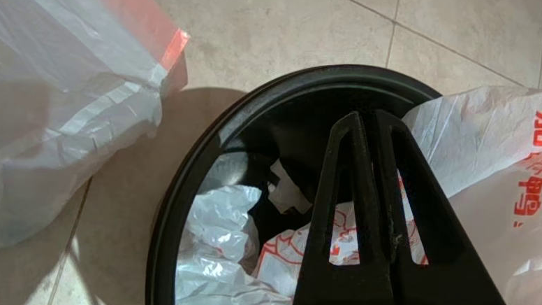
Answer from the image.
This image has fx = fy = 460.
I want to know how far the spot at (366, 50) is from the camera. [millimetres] Close to 655 millimetres.
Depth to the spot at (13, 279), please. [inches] Close to 17.9 inches.
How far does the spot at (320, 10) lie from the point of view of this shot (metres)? Estimated at 0.621 metres.
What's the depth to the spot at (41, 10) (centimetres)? Approximately 23.2 centimetres.
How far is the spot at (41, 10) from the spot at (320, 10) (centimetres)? 44.5 centimetres
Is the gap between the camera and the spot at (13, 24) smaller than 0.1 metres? No
